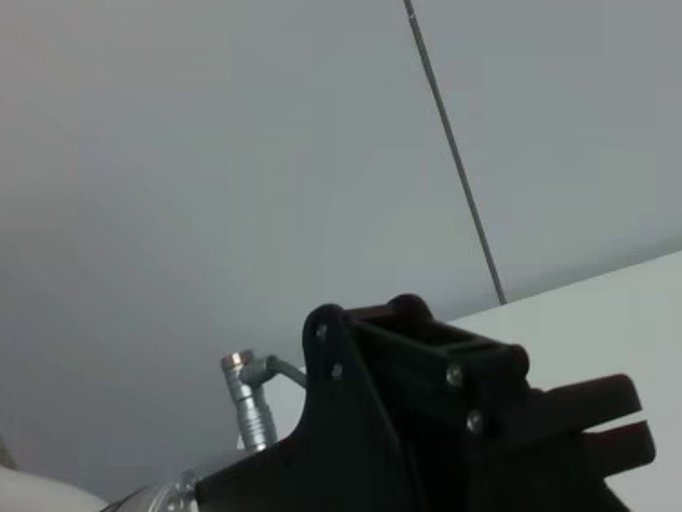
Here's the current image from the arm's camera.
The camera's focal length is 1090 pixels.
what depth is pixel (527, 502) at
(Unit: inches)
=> 6.9 in.
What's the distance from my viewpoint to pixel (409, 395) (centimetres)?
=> 20.1 cm.
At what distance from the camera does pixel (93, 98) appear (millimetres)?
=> 739 mm.
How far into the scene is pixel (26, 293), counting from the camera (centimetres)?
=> 80.5 cm.
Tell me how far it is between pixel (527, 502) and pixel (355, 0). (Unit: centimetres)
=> 56.3 cm.
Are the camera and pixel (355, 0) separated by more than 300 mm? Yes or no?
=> Yes.
